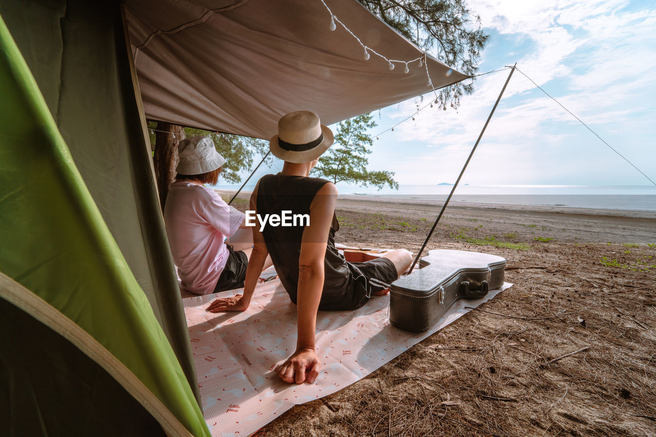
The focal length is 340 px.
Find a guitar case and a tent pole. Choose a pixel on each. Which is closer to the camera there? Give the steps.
Guitar case: at (442, 286), depth ≈ 146.0 cm
Tent pole: at (462, 170), depth ≈ 173.0 cm
Depths: 146.0 < 173.0
Closer: guitar case
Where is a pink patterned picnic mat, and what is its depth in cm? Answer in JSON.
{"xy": [274, 339], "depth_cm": 130.2}
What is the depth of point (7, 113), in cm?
56.1
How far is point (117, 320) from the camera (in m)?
0.612
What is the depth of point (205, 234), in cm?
158.4
